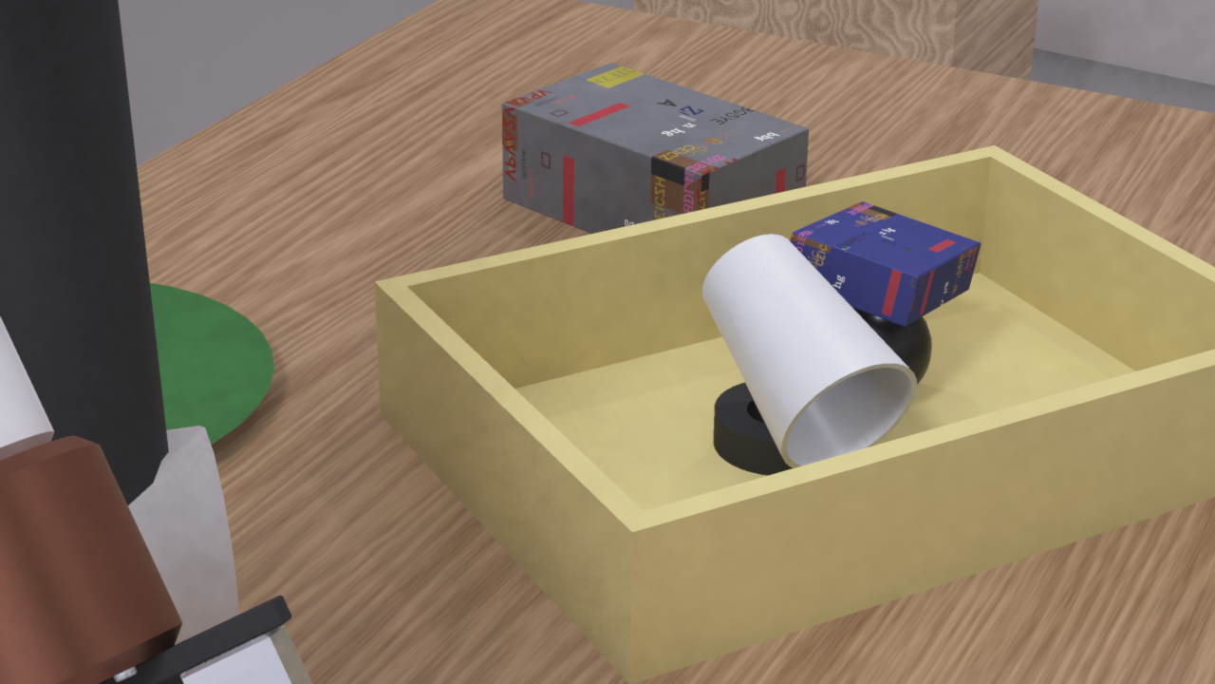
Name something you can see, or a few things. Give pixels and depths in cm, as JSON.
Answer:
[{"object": "cup", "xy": [805, 352], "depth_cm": 102.4}]

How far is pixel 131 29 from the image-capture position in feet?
12.079

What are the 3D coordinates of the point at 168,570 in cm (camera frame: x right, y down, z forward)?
(-15.7, 8.2, 80.1)

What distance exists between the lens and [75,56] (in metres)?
0.750

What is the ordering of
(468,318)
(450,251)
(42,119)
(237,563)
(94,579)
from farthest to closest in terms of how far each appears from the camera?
(450,251) → (468,318) → (237,563) → (42,119) → (94,579)

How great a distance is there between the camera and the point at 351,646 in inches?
37.64

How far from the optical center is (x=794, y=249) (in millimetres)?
1077

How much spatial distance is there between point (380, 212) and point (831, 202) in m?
0.300

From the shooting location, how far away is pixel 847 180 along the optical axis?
1218 mm

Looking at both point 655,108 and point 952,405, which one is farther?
point 655,108

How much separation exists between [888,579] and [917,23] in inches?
69.67

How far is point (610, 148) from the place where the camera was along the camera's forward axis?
4.250 ft

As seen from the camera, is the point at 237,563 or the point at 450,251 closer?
the point at 237,563

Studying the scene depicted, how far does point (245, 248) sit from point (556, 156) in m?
0.191

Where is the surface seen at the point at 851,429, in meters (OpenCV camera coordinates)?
(0.117, 0.042, 1.072)

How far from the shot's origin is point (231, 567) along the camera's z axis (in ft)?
2.650

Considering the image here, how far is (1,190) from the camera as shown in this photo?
755mm

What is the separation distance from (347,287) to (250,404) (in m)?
0.168
